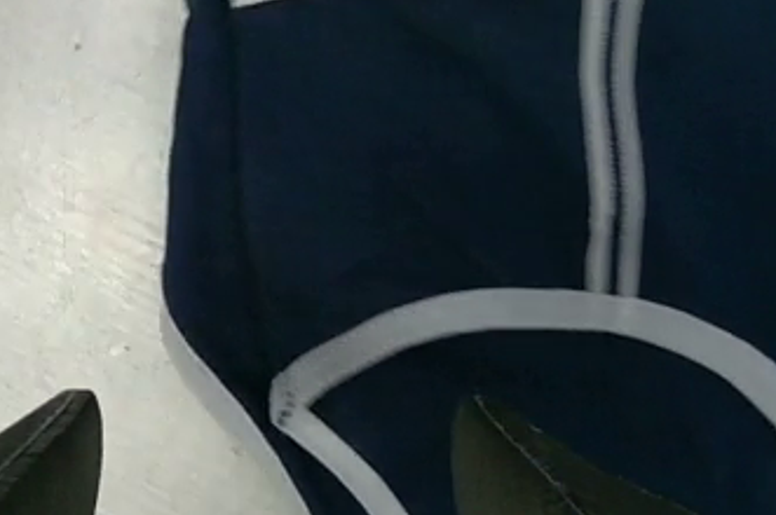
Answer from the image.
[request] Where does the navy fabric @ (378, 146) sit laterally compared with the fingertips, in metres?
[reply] From here, 0.025 metres right.
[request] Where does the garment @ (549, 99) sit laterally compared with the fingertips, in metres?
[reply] From here, 0.060 metres right.
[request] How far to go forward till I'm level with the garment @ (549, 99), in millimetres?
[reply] 70 millimetres from the fingertips.
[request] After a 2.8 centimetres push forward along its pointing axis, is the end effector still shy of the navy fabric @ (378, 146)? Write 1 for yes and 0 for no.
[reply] 1
